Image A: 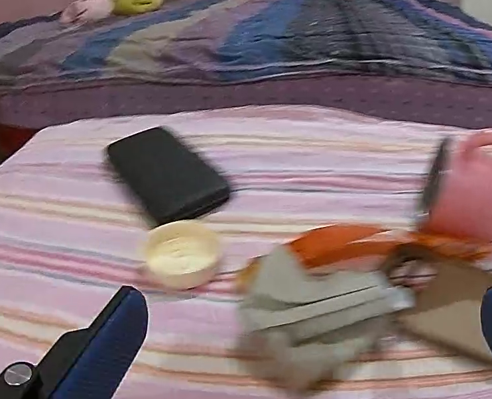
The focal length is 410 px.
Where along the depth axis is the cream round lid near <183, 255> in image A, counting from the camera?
30.0 cm
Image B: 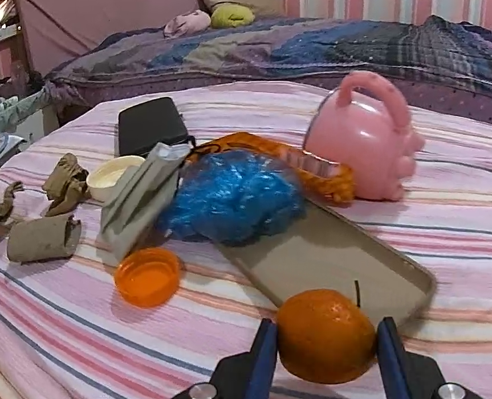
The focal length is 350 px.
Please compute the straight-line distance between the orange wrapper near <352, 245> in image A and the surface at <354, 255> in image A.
0.8 cm
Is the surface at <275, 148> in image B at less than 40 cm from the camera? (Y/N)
Y
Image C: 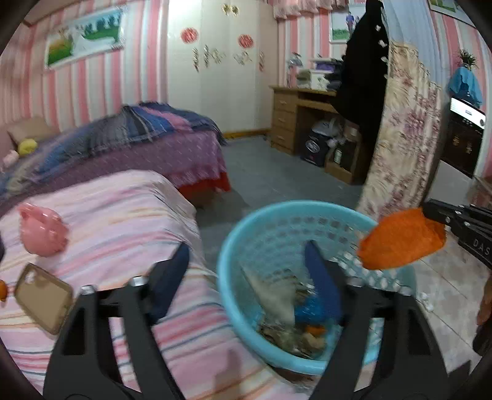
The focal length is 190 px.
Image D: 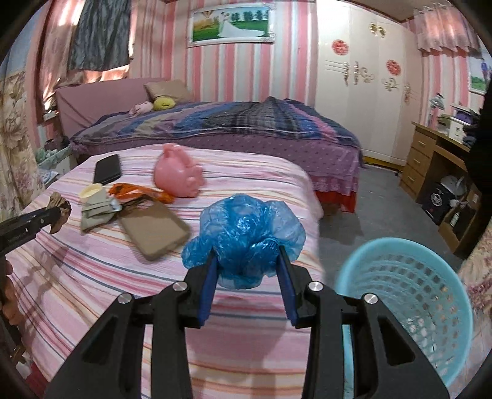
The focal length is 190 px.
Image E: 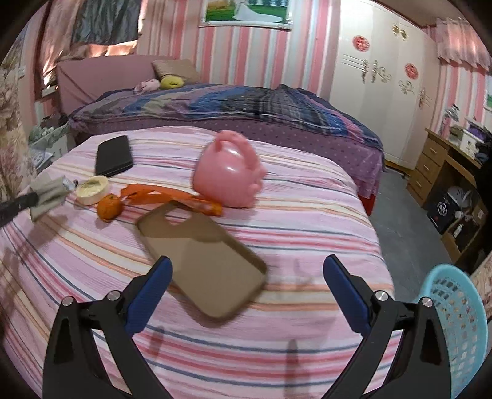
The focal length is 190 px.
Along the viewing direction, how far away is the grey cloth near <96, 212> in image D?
23.2 cm
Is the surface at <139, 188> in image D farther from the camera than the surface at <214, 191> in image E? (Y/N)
Y
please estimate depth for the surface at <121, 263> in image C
17.9 cm
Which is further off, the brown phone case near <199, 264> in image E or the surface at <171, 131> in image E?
the surface at <171, 131> in image E
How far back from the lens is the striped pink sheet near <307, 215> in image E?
22.9 cm
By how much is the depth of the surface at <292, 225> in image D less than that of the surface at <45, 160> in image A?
31.9 cm
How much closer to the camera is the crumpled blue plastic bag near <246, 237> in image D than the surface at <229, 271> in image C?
7.1 cm
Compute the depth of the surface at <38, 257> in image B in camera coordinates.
23.1 cm
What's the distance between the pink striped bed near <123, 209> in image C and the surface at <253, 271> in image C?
23.4 cm
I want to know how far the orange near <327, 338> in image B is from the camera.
10.8 cm
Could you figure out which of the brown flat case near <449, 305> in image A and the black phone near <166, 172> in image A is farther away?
the black phone
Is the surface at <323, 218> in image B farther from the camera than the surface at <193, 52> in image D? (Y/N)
N
